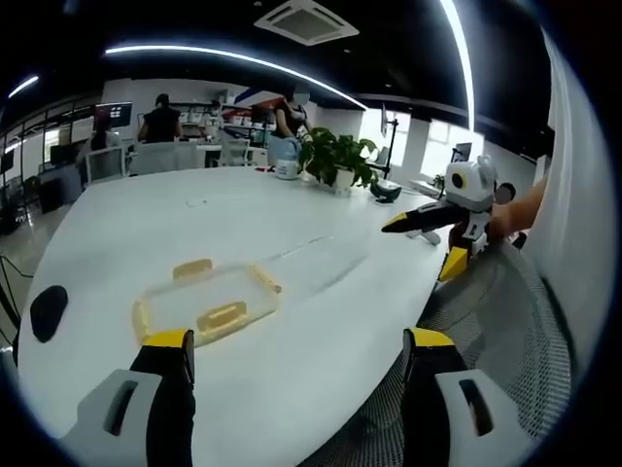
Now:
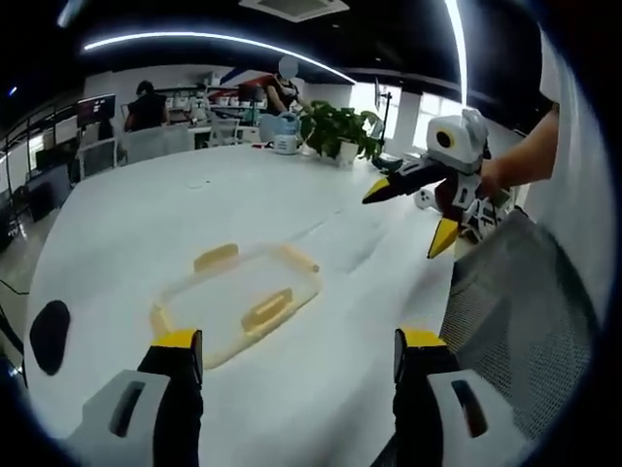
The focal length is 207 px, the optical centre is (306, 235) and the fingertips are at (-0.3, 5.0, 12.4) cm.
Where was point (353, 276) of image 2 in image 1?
[314, 299]
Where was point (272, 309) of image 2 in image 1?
[224, 317]
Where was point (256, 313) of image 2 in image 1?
[208, 317]
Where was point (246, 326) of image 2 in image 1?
[201, 326]
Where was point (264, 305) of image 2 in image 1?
[217, 311]
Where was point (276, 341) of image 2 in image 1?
[226, 344]
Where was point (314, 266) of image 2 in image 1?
[276, 286]
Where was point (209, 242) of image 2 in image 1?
[192, 255]
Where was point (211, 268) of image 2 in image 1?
[188, 277]
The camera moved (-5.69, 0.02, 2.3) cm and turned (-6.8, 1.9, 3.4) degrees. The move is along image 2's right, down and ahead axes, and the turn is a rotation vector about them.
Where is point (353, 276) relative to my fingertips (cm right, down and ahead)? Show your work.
In image 1: (314, 299)
Lens distortion: small
Corrected for the turn = (314, 299) rotated by (6.8, -1.9, -3.4) degrees = (310, 273)
Parallax in x = 310 - 353 = -43 px
Pixels from centre = 310 - 306 = 4 px
Depth = (focal length * move right - pixels from centre * move ahead) / parallax = (207 * (-5.69) - 4 * 2.3) / (-43) = (-1177.83 - 9.2) / (-43) = -1187.03 / (-43) = 27.6 cm
Right of the camera ~ 6.4 cm
Down from the camera ~ 5.7 cm
Offset = (right, down, depth) - fingertips = (6.4, 5.7, 27.6) - (-0.3, 5.0, 12.4) = (6.7, 0.7, 15.2) cm
If I closed now, would that point be between the fingertips? no
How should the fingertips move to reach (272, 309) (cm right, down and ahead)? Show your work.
In image 1: (224, 317)
Lens distortion: too large to triangulate
Estimated depth ~ 17.7 cm
Right of the camera ~ -3.1 cm
Down from the camera ~ 6.7 cm
Offset = (right, down, depth) - fingertips = (-3.1, 6.7, 17.7) - (-0.3, 5.0, 12.4) = (-2.8, 1.7, 5.3) cm
If I closed now, would that point be between the fingertips? no
